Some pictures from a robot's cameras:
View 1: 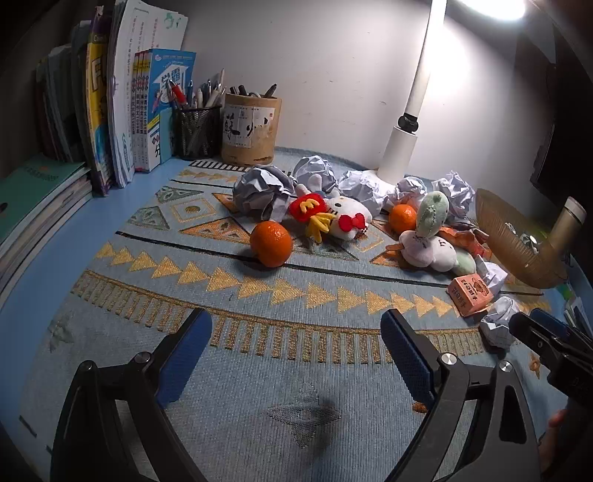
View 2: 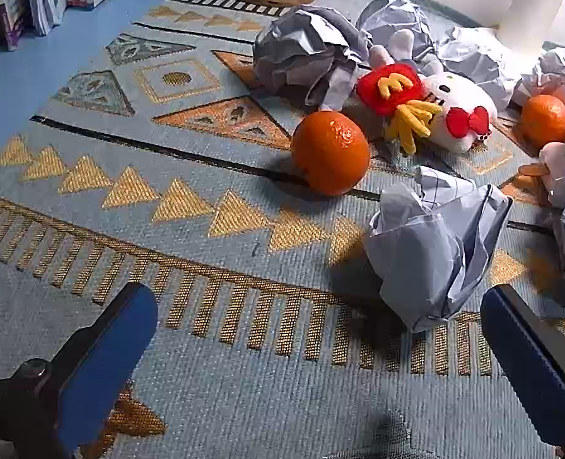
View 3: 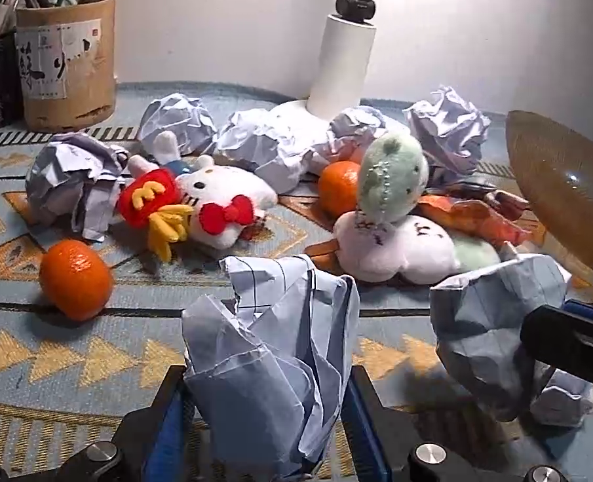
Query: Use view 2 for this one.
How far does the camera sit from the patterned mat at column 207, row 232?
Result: 6.6 in.
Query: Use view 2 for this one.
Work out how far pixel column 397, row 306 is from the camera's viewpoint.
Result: Roughly 5.4 in from the viewpoint.
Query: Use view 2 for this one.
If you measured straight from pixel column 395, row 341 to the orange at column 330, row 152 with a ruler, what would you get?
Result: It comes to 3.3 in.
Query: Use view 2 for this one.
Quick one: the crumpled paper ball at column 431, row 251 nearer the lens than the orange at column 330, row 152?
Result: yes
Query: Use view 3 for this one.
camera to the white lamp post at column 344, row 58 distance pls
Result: I'd say 13.3 in.
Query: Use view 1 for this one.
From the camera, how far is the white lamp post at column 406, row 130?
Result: Looks like 12.4 in.
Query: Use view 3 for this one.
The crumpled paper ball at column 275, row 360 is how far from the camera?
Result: Maybe 3.5 in.
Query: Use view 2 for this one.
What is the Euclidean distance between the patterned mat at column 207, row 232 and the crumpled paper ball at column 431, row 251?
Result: approx 3.7 in
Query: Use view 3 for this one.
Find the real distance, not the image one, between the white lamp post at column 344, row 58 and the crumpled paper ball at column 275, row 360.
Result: My estimate is 12.5 in.
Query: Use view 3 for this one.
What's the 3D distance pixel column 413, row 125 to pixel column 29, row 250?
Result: 10.3 in or so.
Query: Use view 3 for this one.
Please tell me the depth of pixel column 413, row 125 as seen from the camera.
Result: That's 10.4 in.
